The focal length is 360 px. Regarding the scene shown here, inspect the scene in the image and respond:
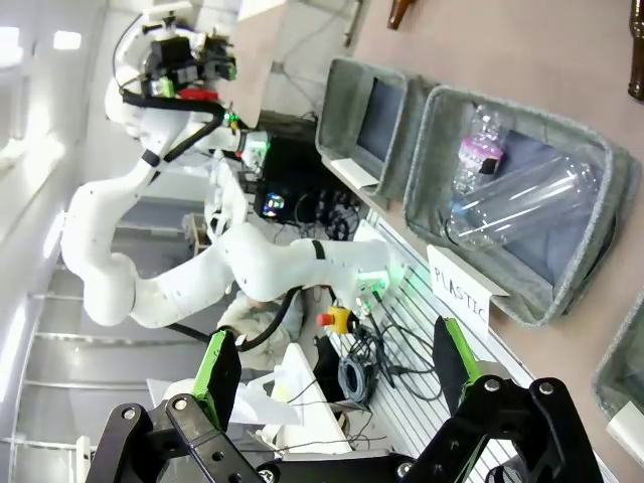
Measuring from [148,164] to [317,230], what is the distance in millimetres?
2110

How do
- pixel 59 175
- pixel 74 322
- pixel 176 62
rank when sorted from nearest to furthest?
pixel 176 62 < pixel 74 322 < pixel 59 175

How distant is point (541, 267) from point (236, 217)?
1.784m

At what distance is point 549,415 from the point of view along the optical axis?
81 millimetres

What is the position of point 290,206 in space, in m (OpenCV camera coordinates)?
(-0.222, -0.294, 2.565)

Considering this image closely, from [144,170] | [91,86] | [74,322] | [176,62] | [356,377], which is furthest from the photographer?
[91,86]

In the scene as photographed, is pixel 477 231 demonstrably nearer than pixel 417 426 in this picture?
Yes

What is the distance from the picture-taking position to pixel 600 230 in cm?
29.3

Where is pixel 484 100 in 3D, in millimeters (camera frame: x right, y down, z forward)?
(202, -184, 400)

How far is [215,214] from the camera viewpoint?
7.408 ft

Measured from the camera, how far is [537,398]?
0.088 metres

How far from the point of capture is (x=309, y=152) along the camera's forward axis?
1.962 meters

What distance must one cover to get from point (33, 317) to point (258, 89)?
2898 millimetres

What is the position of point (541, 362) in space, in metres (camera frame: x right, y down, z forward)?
(0.287, 0.149, 0.405)

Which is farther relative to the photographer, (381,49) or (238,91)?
(238,91)

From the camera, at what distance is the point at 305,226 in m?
2.727

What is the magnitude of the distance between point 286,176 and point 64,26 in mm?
3140

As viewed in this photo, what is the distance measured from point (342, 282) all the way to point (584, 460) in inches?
32.75

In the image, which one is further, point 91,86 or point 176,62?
point 91,86

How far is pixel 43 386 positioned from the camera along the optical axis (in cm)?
226.9

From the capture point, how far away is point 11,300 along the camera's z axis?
91.26 inches

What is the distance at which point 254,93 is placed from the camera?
1694 mm

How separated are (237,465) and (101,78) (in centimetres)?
539.0
